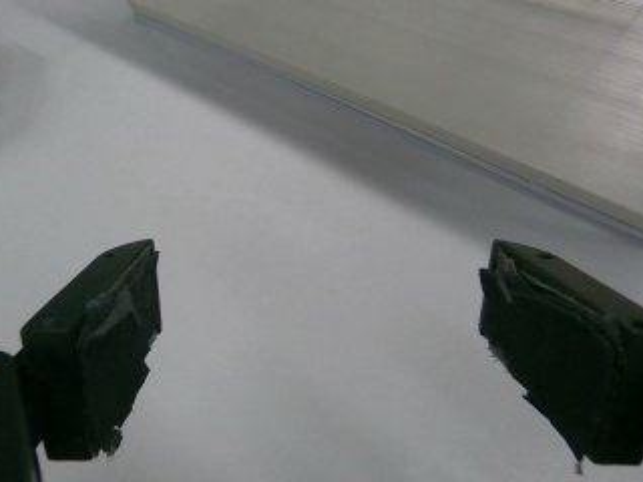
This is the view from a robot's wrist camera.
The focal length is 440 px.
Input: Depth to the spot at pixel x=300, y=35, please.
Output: 0.298 m or so.
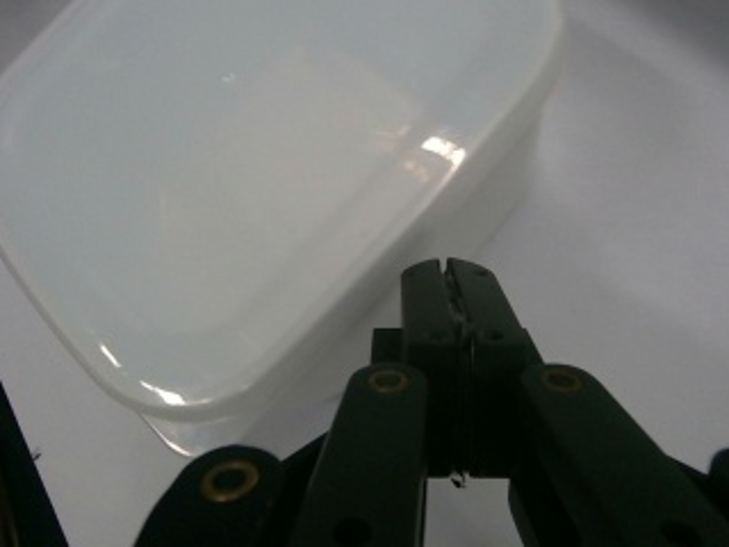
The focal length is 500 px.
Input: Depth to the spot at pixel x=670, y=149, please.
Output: 0.144 m or so.
